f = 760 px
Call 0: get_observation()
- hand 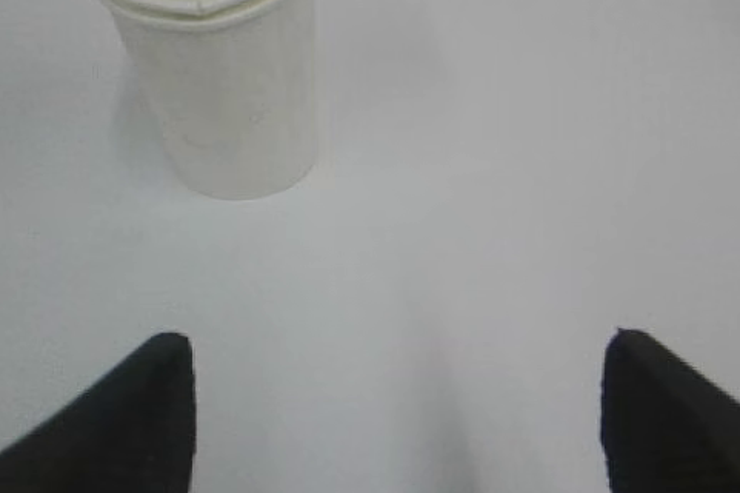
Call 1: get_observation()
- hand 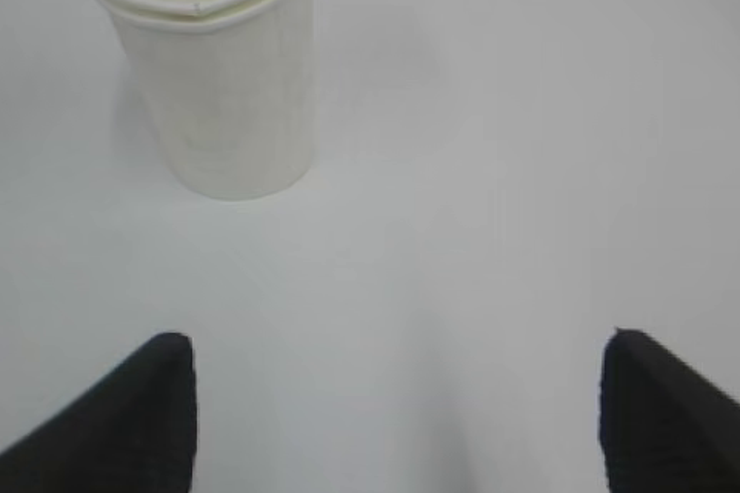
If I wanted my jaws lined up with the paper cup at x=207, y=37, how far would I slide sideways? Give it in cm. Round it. left by 5 cm
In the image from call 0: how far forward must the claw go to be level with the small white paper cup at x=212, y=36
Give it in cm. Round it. ~10 cm
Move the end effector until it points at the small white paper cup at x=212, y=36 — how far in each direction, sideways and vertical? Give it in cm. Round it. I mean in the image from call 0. left by 5 cm / up by 4 cm
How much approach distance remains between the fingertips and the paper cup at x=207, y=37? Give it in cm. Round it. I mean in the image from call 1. ~10 cm
